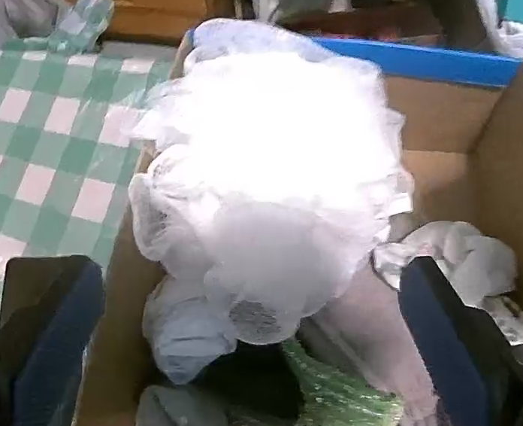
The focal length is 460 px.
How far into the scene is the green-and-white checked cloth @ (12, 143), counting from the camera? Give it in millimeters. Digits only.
378
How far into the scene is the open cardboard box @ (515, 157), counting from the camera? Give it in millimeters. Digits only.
263
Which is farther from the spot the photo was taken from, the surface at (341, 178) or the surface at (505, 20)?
surface at (505, 20)
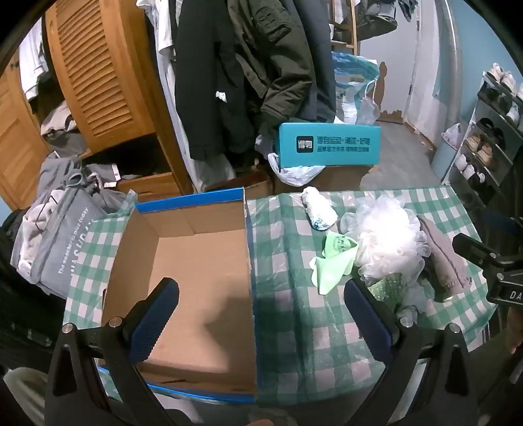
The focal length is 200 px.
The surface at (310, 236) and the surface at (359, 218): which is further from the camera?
surface at (310, 236)
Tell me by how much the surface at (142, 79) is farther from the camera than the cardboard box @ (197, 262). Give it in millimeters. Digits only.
93
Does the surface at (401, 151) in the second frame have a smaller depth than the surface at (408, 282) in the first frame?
No
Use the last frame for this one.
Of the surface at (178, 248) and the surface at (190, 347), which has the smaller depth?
surface at (190, 347)
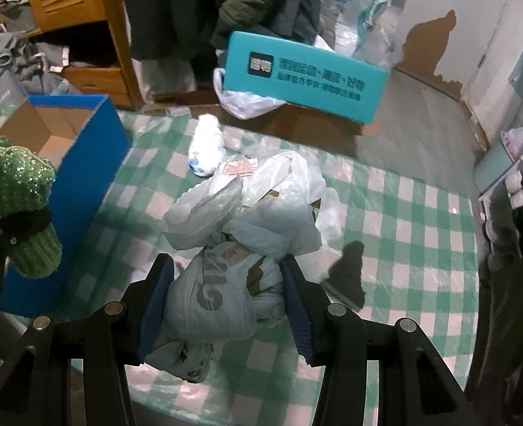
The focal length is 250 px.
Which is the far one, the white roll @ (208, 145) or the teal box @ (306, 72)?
teal box
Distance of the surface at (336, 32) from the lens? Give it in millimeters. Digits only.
426
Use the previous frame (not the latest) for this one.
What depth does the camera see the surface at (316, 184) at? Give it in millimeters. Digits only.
666
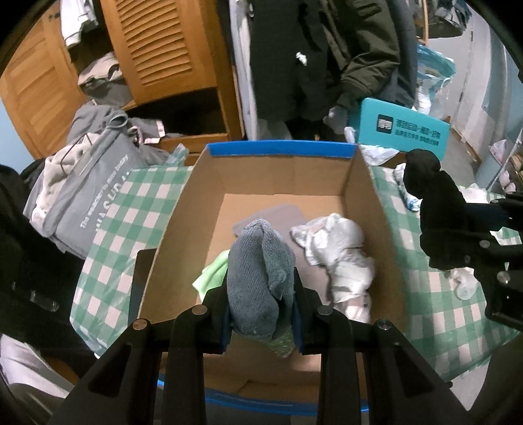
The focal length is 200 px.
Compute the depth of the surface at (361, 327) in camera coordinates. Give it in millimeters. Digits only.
69
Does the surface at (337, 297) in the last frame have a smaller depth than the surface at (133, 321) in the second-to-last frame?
No
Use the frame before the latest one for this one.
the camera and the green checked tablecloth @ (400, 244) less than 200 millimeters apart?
No
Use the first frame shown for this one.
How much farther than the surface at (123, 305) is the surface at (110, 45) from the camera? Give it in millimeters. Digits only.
672
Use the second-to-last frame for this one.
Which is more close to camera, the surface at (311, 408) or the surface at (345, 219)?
surface at (311, 408)
